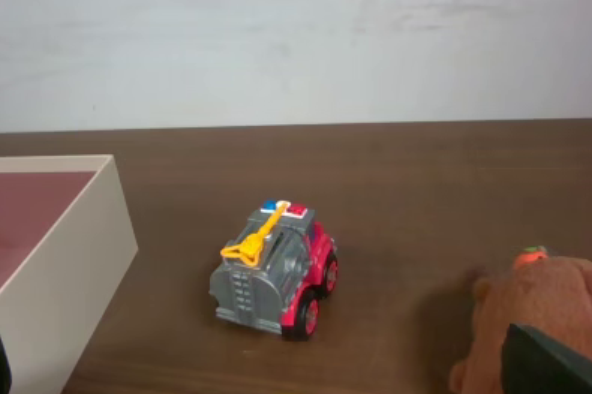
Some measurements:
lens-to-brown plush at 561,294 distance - 22.1 cm
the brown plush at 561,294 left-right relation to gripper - Right
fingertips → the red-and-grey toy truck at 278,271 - 19.9 cm
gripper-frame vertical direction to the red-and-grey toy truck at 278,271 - Down
